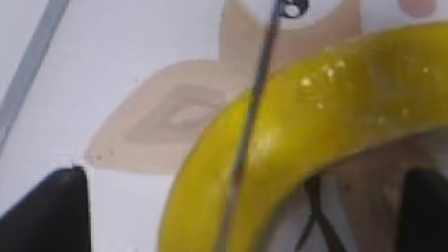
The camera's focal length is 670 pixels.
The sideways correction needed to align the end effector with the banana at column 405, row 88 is 4.9 cm right.
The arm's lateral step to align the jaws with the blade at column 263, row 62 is 0.9 cm right.
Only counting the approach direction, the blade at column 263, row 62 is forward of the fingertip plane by 11.9 cm.
